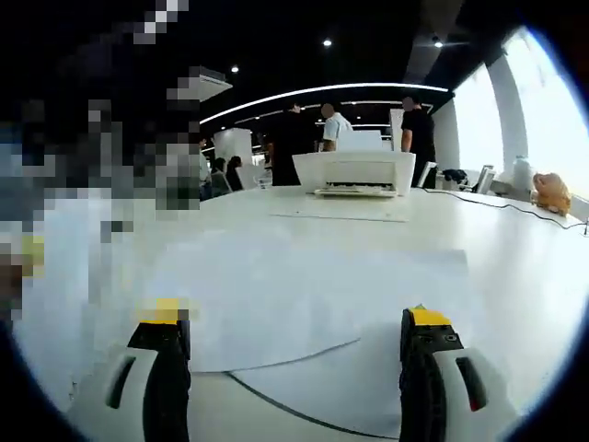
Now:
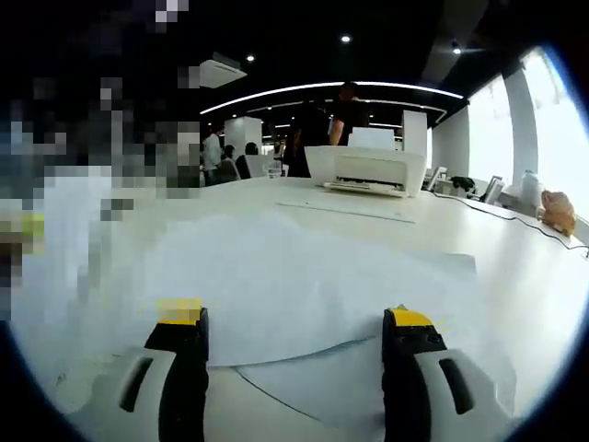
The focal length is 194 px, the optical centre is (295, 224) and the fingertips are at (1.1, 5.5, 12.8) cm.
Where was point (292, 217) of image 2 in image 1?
[283, 227]
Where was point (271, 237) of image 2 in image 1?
[262, 248]
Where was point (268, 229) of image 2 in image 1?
[259, 241]
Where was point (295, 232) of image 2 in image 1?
[287, 242]
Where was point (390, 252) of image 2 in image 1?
[381, 254]
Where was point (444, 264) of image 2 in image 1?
[435, 261]
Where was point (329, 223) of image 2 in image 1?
[319, 230]
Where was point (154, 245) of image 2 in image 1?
[151, 264]
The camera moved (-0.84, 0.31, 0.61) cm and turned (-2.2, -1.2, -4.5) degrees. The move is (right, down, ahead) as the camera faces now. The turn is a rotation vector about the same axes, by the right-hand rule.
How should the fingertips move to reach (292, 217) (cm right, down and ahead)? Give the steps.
In image 1: (283, 227)
Lens distortion: small
Corrected for the turn = (283, 227) rotated by (2.2, 1.2, 4.5) degrees = (287, 219)
Disparity in x = 287 − 292 = -5 px, too small to triangulate
Depth ≈ 33.5 cm
Right of the camera = (x − centre x) × depth / focal length = (292 − 295) × 33.5 / 194 = -0.5 cm
Down from the camera = (y − centre y) × depth / focal length = (217 − 224) × 33.5 / 194 = -1.2 cm
From the fingertips = (right, down, depth) − fingertips = (-0.5, -1.2, 33.5) − (1.1, 5.5, 12.8) = (-1.6, -6.7, 20.7) cm
Between the fingers? no
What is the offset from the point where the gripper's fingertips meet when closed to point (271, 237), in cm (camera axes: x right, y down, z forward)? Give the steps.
In image 1: (262, 248)
Lens distortion: small
Corrected for the turn = (262, 248) rotated by (2.2, 1.2, 4.5) degrees = (265, 238)
Disparity in x = 265 − 271 = -6 px, too small to triangulate
Depth ≈ 25.5 cm
Right of the camera = (x − centre x) × depth / focal length = (271 − 295) × 25.5 / 194 = -3.2 cm
Down from the camera = (y − centre y) × depth / focal length = (237 − 224) × 25.5 / 194 = 1.7 cm
From the fingertips = (right, down, depth) − fingertips = (-3.2, 1.7, 25.5) − (1.1, 5.5, 12.8) = (-4.3, -3.8, 12.7) cm
Between the fingers? no
